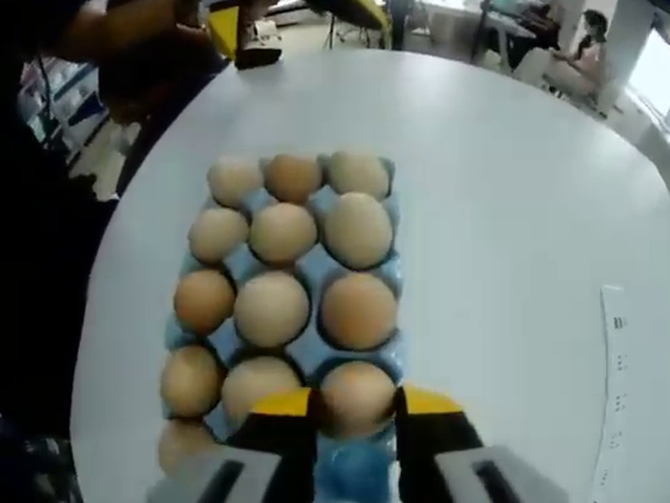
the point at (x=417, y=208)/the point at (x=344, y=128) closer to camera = point at (x=417, y=208)
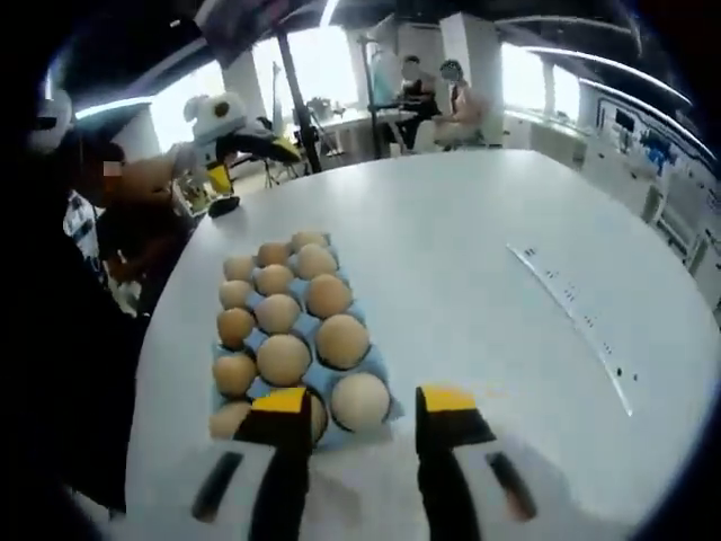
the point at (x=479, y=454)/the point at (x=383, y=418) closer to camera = point at (x=479, y=454)
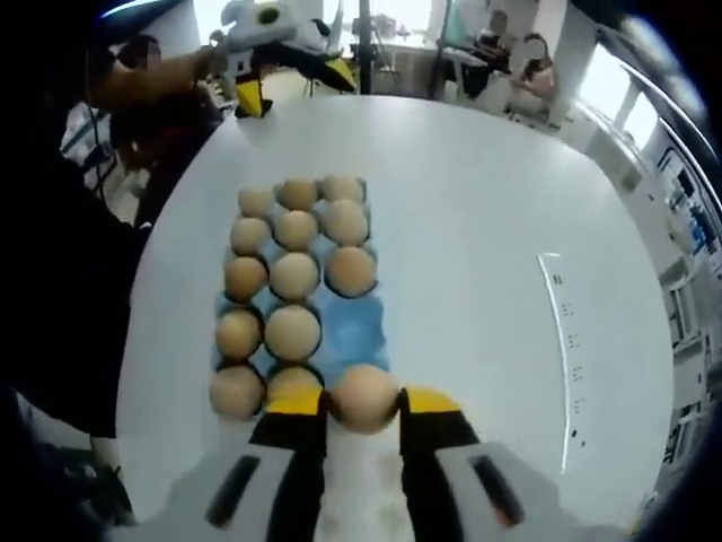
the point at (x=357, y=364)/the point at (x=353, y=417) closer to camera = point at (x=353, y=417)
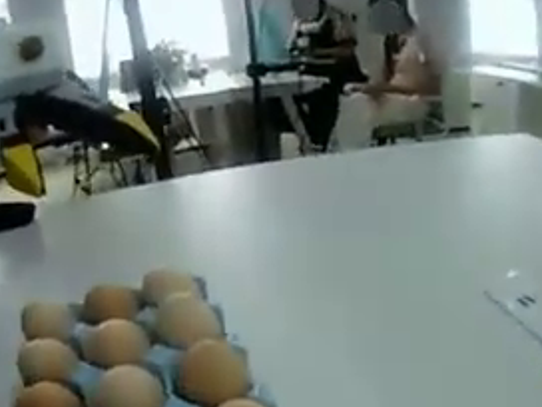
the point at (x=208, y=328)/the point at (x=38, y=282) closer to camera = point at (x=208, y=328)
